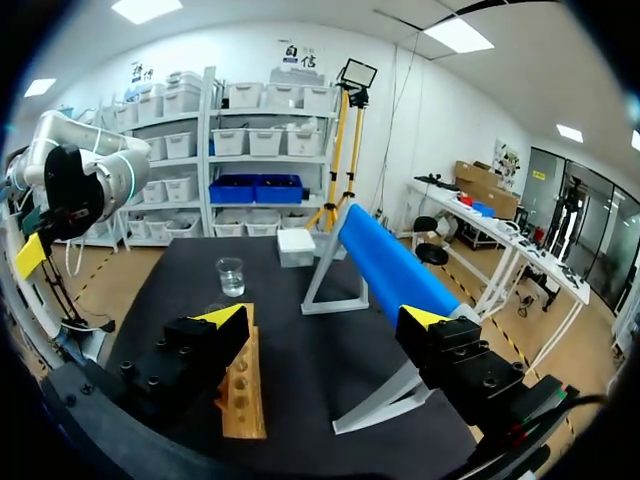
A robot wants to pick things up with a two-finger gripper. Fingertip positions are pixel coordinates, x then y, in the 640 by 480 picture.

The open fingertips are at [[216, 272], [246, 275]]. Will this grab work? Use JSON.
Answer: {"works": true}

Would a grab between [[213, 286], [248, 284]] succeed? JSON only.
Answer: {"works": false, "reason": "slips"}

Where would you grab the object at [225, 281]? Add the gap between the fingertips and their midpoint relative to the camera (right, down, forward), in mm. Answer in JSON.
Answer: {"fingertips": [[214, 276], [247, 271]], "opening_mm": 87, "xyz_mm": [-230, 100, 479]}

